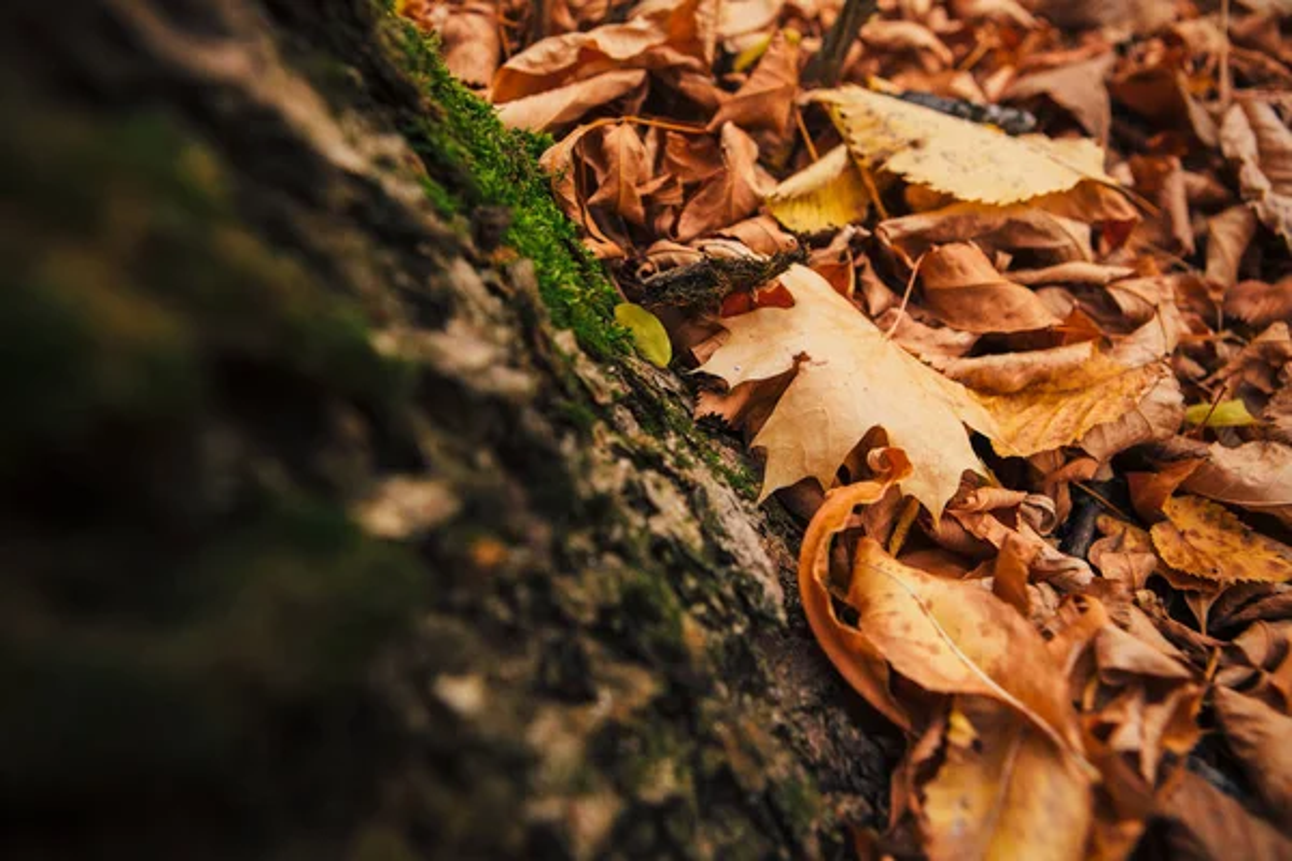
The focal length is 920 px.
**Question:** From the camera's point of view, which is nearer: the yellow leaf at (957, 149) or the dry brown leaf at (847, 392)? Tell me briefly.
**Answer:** It's the dry brown leaf.

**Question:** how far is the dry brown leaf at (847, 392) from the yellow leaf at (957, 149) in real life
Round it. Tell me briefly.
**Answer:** That's roughly 6 in.

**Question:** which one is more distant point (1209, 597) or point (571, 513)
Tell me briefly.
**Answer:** That's point (1209, 597).

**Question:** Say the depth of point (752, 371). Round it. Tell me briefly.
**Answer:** Looks like 10 in.

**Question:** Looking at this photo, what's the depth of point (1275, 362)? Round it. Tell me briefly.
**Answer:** About 13 in.

